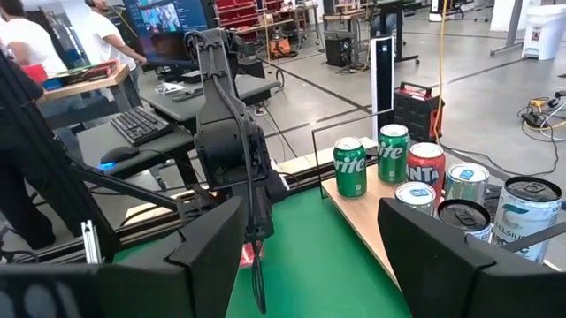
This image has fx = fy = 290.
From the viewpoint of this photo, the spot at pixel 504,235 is 36 cm away.
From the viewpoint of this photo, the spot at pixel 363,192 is 61 cm away.
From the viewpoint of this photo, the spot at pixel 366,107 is 335 cm away.
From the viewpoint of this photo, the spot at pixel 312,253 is 57 cm away.
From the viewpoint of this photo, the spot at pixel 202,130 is 34 cm away.
